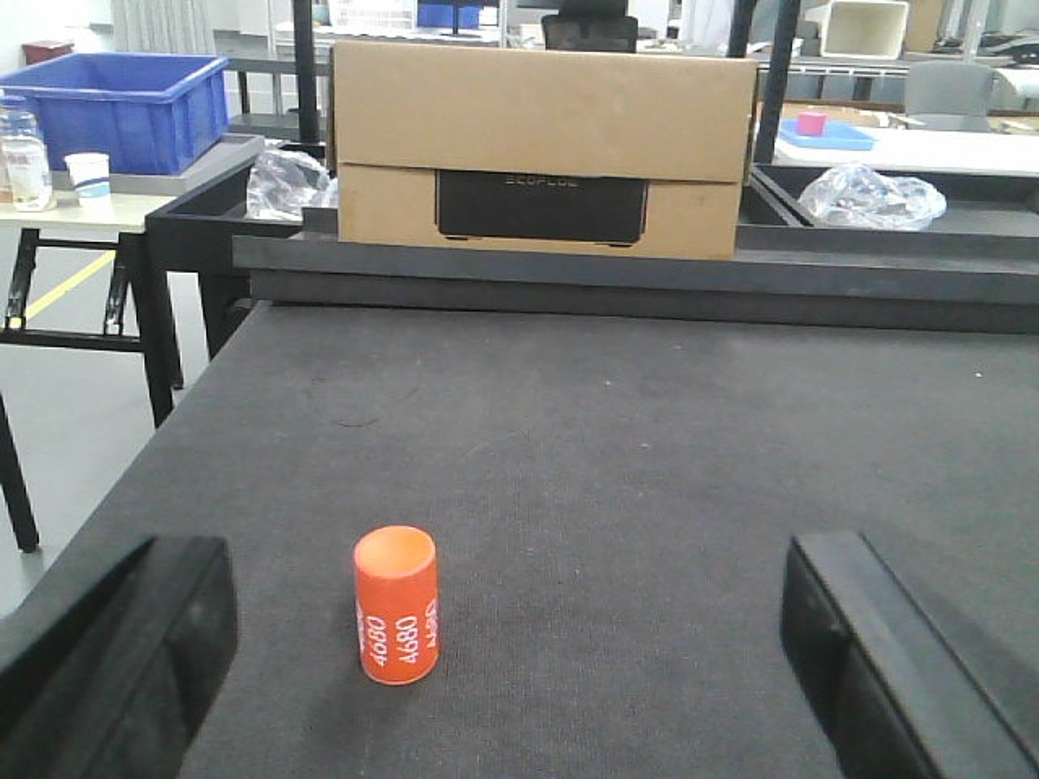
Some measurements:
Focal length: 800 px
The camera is 37.6 cm above the table.
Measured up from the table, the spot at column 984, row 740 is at 31.6 cm.
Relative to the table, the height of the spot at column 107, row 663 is 31.0 cm.
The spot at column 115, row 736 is 31.0 cm above the table.
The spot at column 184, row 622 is 30.8 cm above the table.
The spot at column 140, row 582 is 30.8 cm above the table.
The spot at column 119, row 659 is 31.0 cm above the table.
